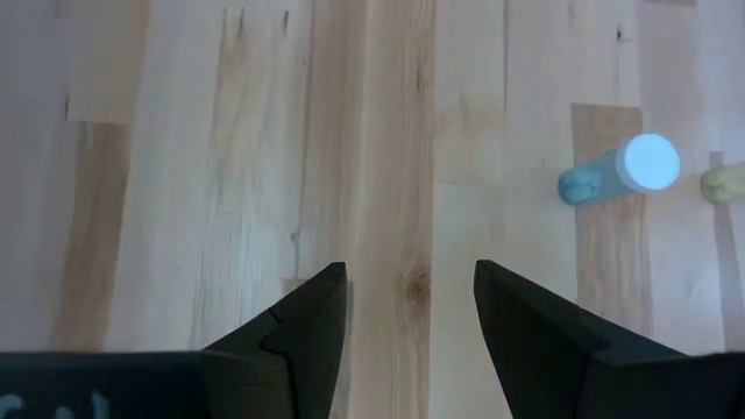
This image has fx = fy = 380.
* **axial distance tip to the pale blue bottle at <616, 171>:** 78 mm
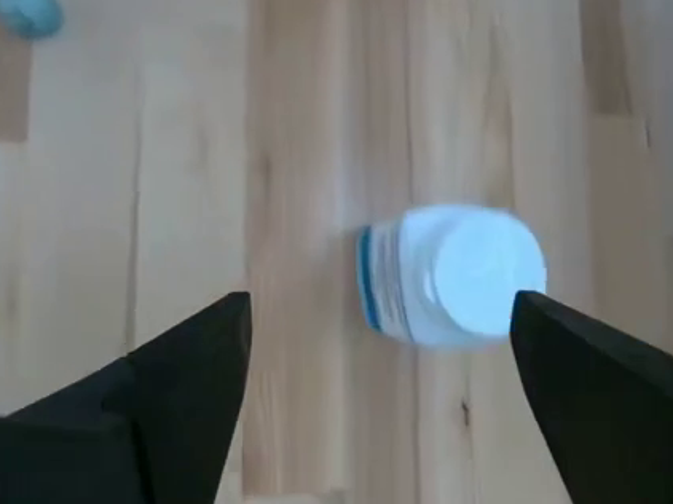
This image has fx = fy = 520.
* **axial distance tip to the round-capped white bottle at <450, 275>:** 41 mm
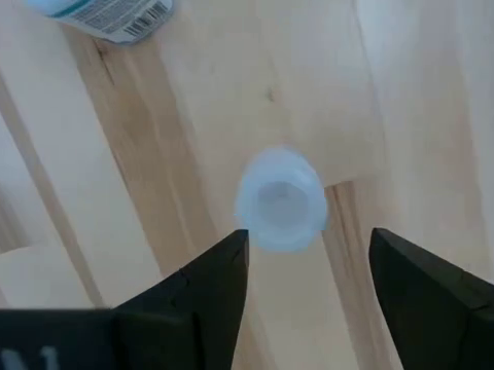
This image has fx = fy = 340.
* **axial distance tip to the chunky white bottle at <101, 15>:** 41 mm
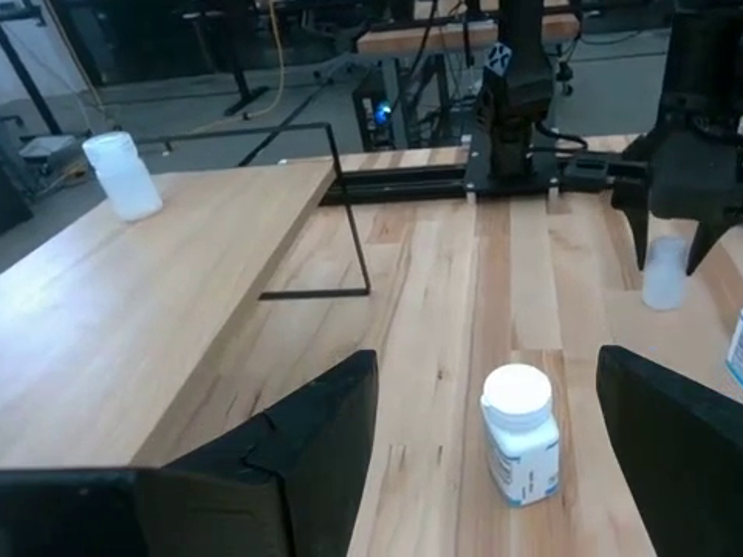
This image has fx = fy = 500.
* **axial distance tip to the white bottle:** 145 mm
